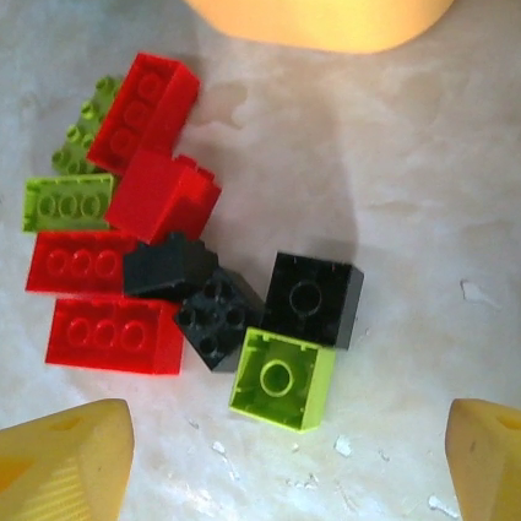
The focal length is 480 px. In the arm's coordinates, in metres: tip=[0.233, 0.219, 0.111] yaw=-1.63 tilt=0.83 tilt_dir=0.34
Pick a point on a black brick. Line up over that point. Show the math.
Black brick: pixel (314, 298)
Spot straight below the gripper: (394, 406)
Gap right in the image ~ -0.023 m
Gap up in the image ~ 0.040 m
Image right, in the arm's axes = (cos(yaw), sin(yaw)) = (cos(-1.63), sin(-1.63)) = (-0.059, -0.998)
Image up, in the arm's axes = (-sin(yaw), cos(yaw)) = (0.998, -0.059)
Move = gap right * image right + gap up * image up = -0.023 * (-0.059, -0.998) + 0.040 * (0.998, -0.059) = (0.041, 0.021) m
Goal = tip + move = (0.233, 0.219) + (0.041, 0.021) = (0.274, 0.240) m
Distance to move = sqrt(0.041**2 + 0.021**2) = 0.046 m
Already lined up (within 0.02 m)? 0.046 >= 0.02, so no
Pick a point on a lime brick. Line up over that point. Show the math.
Lime brick: pixel (282, 380)
Spot straight below the gripper: (394, 406)
Gap right in the image ~ -0.039 m
Gap up in the image ~ 0.010 m
Image right, in the arm's axes = (cos(yaw), sin(yaw)) = (cos(-1.63), sin(-1.63)) = (-0.059, -0.998)
Image up, in the arm's axes = (-sin(yaw), cos(yaw)) = (0.998, -0.059)
Move = gap right * image right + gap up * image up = -0.039 * (-0.059, -0.998) + 0.010 * (0.998, -0.059) = (0.012, 0.038) m
Goal = tip + move = (0.233, 0.219) + (0.012, 0.038) = (0.245, 0.257) m
Distance to move = sqrt(0.012**2 + 0.038**2) = 0.040 m
Already lined up (within 0.02 m)? 0.040 >= 0.02, so no
